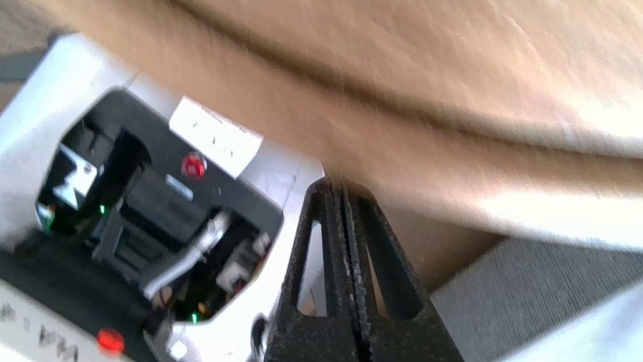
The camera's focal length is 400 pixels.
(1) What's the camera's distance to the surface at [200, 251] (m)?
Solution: Maybe 0.614 m.
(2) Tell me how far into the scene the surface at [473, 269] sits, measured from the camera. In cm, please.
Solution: Depth: 65.1 cm.
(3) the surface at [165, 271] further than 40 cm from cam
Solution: yep
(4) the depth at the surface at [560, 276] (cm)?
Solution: 50.0 cm.
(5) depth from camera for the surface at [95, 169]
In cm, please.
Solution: The surface at [95, 169] sits about 57.0 cm away.
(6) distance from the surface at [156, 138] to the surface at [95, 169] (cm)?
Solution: ~14.1 cm
